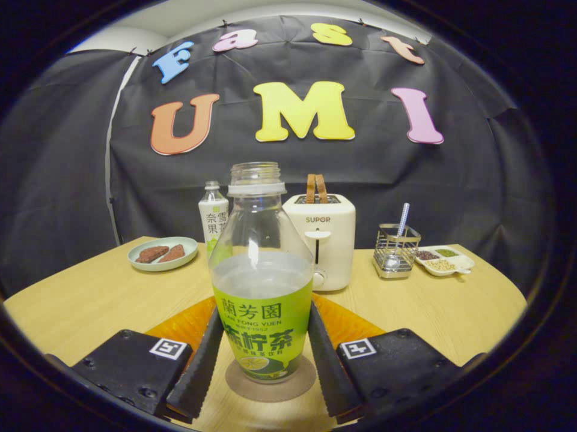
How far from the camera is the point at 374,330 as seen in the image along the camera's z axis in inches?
3.30

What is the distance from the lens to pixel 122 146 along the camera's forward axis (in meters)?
0.554

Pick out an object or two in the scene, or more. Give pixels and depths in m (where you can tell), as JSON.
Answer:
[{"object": "white toaster", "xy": [324, 240], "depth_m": 0.285}, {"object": "round brown coaster", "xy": [271, 387]}, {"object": "wooden table", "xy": [87, 299]}, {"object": "spoon", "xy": [395, 251]}, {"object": "small white-labelled bottle", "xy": [213, 219], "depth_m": 0.325}, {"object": "clear uncapped bottle", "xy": [262, 281]}]

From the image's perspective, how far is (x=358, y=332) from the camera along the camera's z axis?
0.275ft

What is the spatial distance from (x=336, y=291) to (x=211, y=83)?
842mm

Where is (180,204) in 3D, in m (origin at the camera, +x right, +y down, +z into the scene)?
(-0.374, -0.047, 0.600)

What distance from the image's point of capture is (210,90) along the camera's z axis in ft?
1.710

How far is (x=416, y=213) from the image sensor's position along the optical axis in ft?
1.726

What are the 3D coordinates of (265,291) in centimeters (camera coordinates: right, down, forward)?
(-1.1, 4.5, 9.2)

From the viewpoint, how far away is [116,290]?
0.245m

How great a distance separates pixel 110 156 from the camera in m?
0.560

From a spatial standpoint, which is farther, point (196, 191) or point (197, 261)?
point (196, 191)

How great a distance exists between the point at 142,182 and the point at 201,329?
2.484 ft

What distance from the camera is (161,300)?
24.7 cm

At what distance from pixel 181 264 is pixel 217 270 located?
0.347 metres

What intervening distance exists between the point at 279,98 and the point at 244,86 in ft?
0.495

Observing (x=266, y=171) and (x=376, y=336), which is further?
(x=266, y=171)

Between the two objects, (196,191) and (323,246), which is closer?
(323,246)
